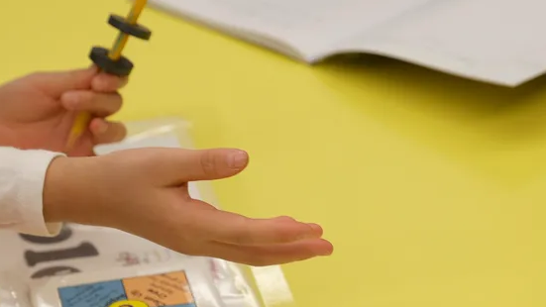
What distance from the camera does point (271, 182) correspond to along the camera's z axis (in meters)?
0.93

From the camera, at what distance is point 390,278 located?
2.67 feet

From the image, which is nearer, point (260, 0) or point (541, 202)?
point (541, 202)

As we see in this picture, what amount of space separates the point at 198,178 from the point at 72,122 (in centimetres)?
26

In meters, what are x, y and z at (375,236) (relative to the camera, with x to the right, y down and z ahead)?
(0.07, 0.06, 0.86)

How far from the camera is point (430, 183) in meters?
0.92

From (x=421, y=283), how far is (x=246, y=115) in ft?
0.92

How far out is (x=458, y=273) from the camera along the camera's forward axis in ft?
2.66

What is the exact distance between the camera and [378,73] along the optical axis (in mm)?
1079

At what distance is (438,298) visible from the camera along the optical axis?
31.1 inches

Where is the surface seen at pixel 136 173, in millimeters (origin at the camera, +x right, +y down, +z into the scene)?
(-83, 13, 740)

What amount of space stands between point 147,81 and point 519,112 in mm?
329

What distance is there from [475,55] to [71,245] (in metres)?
0.39

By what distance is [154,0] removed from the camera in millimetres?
1197

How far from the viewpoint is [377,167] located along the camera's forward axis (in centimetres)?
94

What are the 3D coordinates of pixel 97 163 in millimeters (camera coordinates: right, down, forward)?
(-108, 7, 754)

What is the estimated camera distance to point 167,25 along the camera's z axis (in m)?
1.17

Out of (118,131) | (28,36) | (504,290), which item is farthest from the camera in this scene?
(28,36)

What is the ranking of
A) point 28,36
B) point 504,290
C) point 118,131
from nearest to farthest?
point 504,290 → point 118,131 → point 28,36

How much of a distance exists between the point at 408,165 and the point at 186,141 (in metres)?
0.19

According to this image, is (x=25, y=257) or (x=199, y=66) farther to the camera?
(x=199, y=66)

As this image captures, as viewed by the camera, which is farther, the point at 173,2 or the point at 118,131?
the point at 173,2

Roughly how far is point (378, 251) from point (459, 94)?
0.82 feet
